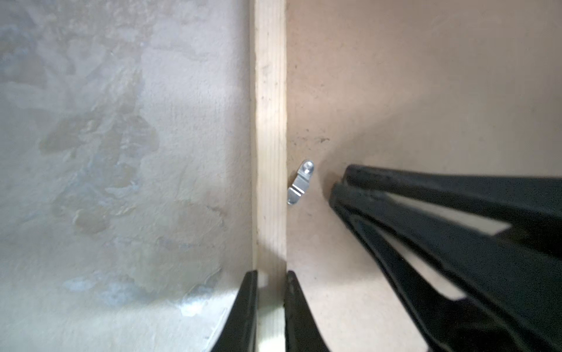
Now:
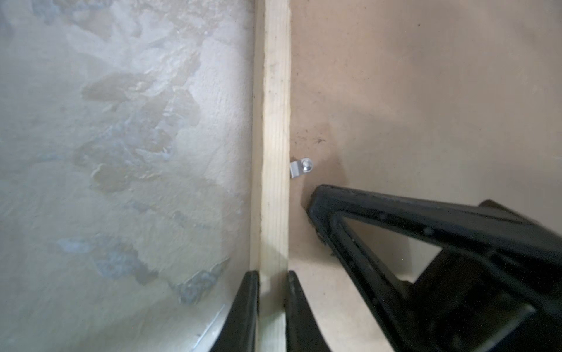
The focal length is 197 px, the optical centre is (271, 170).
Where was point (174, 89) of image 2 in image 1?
[125, 118]
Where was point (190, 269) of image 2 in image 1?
[185, 285]
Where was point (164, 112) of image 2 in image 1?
[122, 145]
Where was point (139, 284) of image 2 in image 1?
[143, 305]
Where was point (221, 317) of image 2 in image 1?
[223, 319]
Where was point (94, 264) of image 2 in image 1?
[100, 296]
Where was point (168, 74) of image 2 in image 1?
[115, 104]
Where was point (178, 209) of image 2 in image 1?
[160, 235]
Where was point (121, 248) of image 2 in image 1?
[118, 279]
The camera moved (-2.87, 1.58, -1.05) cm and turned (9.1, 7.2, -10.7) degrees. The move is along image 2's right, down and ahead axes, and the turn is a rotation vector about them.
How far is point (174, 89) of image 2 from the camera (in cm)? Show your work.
Match in image 1: (125, 118)
Lens distortion: small
Without the rotation = (125, 118) rotated by (-9.1, -7.2, 10.7) degrees = (101, 117)
Parallax in x = 101 - 174 = -73 px
Pixels from centre = 101 - 271 = -170 px
Depth = (focal length * move right - pixels from centre * move ahead) / parallax = (197 * (-2.87) - (-170) * (-1.05)) / (-73) = (-565.39 - 178.5) / (-73) = -743.89 / (-73) = 10.2 cm
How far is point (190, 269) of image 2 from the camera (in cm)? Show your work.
Match in image 1: (185, 285)
Lens distortion: small, but non-square pixels can throw off triangulation
Depth by eye ~ 10.0 cm
